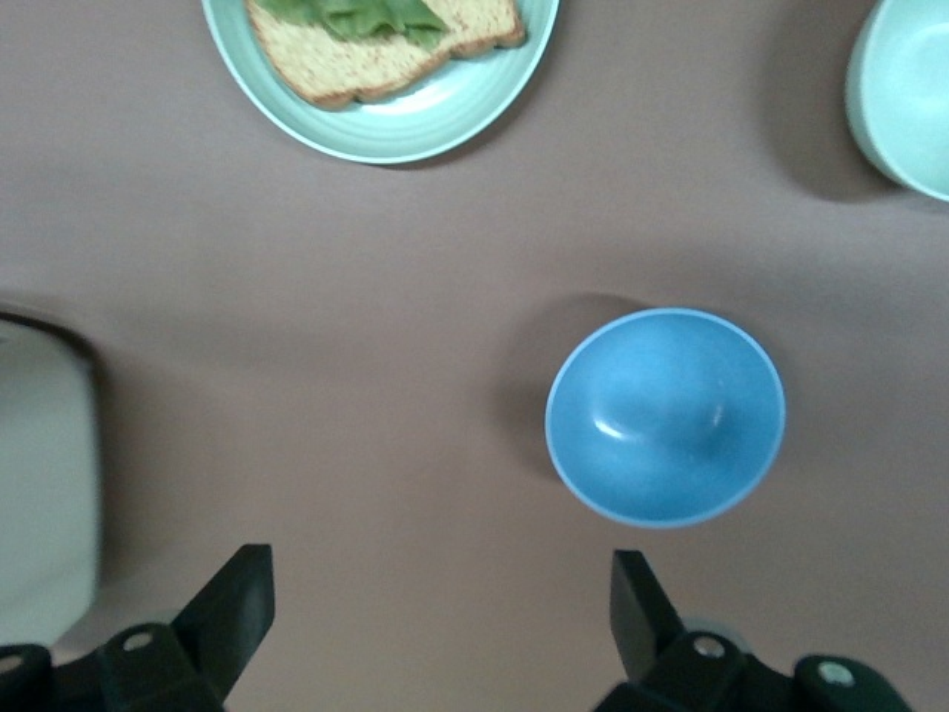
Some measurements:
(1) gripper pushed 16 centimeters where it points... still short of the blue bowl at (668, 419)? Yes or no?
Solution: yes
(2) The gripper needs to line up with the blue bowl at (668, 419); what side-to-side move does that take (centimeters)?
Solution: 13.3 centimeters right
